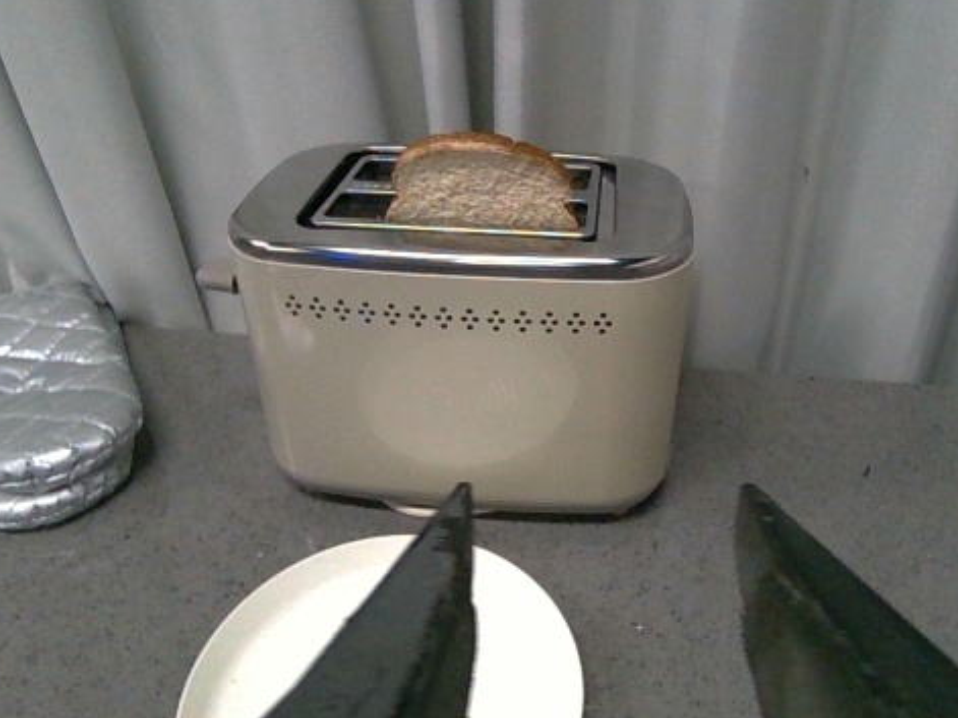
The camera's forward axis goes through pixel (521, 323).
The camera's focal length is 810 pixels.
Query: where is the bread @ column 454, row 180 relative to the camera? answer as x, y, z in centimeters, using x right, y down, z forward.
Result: -3.4, -7.3, 41.1
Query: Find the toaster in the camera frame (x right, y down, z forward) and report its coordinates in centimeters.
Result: -0.8, 2.1, 42.4
